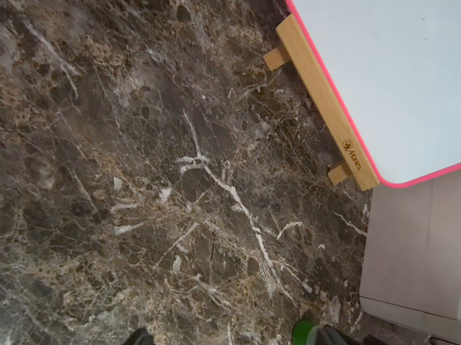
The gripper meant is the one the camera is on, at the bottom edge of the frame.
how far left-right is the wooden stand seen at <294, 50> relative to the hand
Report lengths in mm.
right 60 mm

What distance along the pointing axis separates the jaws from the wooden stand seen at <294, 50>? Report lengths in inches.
8.9 in

